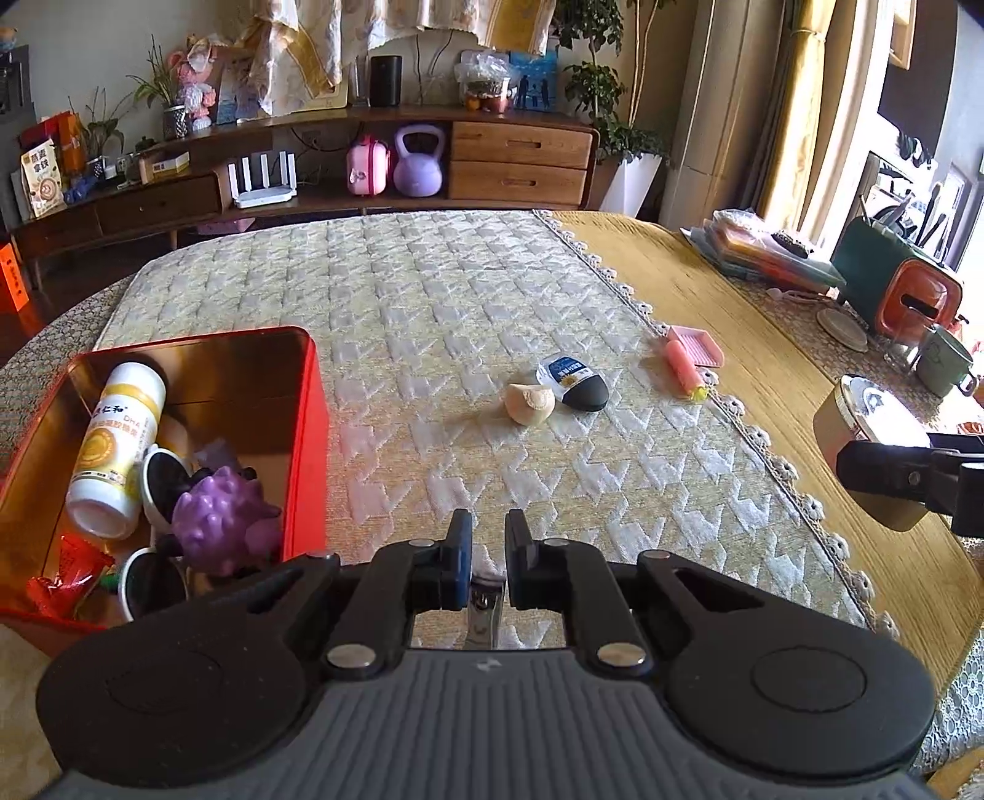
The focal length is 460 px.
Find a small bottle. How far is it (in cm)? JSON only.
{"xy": [579, 387], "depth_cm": 30.1}
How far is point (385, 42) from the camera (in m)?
1.28
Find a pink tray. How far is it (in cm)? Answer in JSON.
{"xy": [702, 348], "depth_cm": 37.5}
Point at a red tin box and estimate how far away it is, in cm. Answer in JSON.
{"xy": [244, 387], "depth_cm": 26.6}
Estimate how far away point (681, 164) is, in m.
1.53
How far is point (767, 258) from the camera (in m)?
0.51
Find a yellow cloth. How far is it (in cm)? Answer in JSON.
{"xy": [784, 196], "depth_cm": 127.9}
